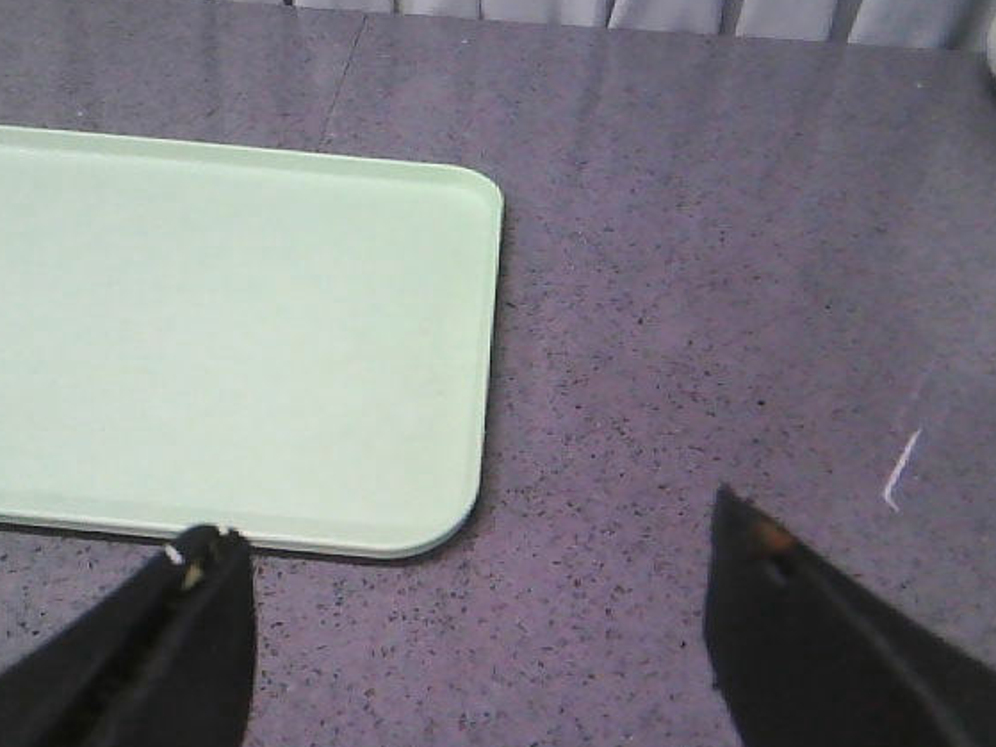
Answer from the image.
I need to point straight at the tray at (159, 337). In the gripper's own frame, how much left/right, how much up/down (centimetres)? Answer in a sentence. You'd move 14.0 centimetres left and 6.9 centimetres down.
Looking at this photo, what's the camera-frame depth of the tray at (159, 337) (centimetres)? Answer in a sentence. I'd say 40.2 centimetres.
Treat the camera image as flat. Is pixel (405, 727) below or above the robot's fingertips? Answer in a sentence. Pixel (405, 727) appears below the robot's fingertips in the camera image.
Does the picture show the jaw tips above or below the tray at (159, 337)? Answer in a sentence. In the picture, the jaw tips are below the tray at (159, 337).
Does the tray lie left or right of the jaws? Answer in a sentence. That's left.
